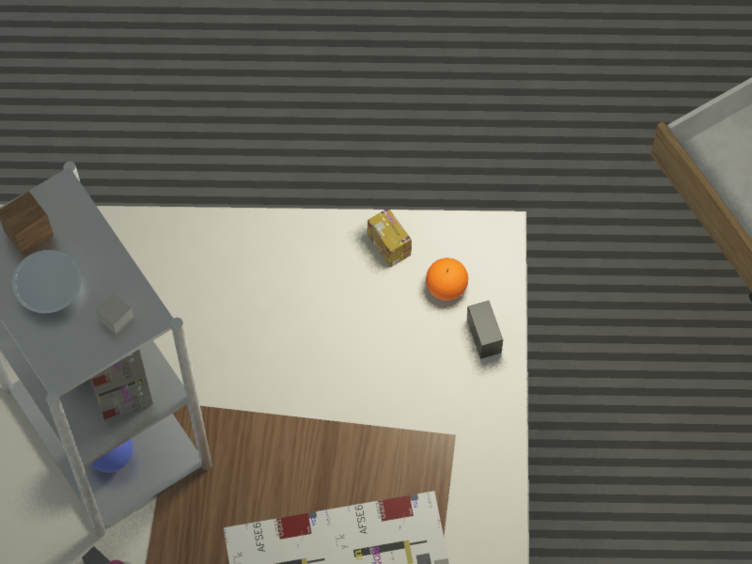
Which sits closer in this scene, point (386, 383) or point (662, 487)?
point (386, 383)

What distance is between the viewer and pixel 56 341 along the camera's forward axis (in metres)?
2.896

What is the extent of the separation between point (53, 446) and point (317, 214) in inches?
20.27

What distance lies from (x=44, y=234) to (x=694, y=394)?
1.800 metres

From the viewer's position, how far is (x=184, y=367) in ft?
9.893

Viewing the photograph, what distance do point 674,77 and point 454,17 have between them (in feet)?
1.462

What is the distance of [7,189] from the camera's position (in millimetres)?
4593

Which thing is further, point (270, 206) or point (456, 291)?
point (270, 206)

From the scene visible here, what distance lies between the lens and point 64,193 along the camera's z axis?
9.762ft

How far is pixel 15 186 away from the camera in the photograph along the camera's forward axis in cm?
459.5

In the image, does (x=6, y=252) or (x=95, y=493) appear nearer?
(x=6, y=252)

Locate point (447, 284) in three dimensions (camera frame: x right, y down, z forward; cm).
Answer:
(10.2, 0.3, 343.2)

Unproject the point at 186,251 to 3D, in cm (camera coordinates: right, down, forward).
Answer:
(-27.5, -4.4, 351.1)

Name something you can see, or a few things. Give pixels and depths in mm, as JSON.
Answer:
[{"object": "box", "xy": [389, 237], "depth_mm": 3457}, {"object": "bowl", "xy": [46, 281], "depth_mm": 2923}]

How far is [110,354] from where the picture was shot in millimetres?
2889

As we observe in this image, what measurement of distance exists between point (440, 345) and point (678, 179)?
2.651 feet

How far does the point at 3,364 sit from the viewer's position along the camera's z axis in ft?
10.930

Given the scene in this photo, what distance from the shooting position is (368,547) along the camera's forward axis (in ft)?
10.917
